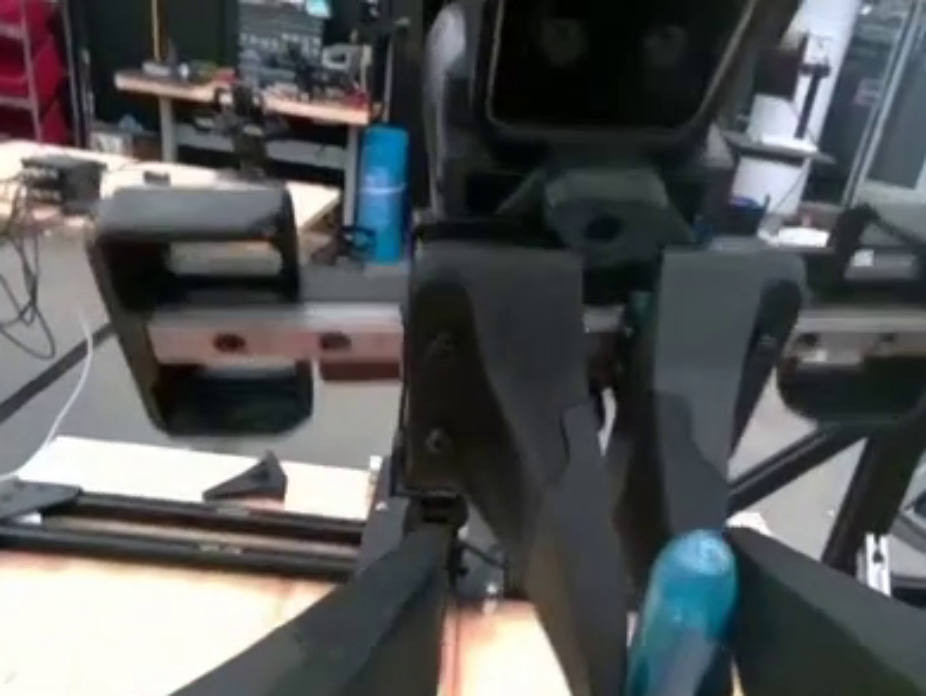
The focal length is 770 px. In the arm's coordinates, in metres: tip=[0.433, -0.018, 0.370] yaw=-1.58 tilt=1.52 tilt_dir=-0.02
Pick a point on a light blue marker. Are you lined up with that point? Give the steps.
Light blue marker: at (689, 597)
Spot straight below the gripper: (581, 607)
Offset right in the picture: about 0.010 m
Offset up in the picture: about -0.013 m
Picture right, in the arm's axes = (cos(yaw), sin(yaw)) = (cos(-1.58), sin(-1.58)) = (-0.009, -1.000)
Picture up, in the arm's axes = (-sin(yaw), cos(yaw)) = (1.000, -0.009)
Move = offset right * picture right + offset up * picture up = 0.010 * (-0.009, -1.000) + (-0.013) * (1.000, -0.009) = (-0.013, -0.010) m
New position = tip + move = (0.433, -0.018) + (-0.013, -0.010) = (0.420, -0.028) m
Distance to move = sqrt((-0.013)^2 + (-0.010)^2) = 0.016 m
Lined up (within 0.02 m)? 0.016 < 0.02, so yes
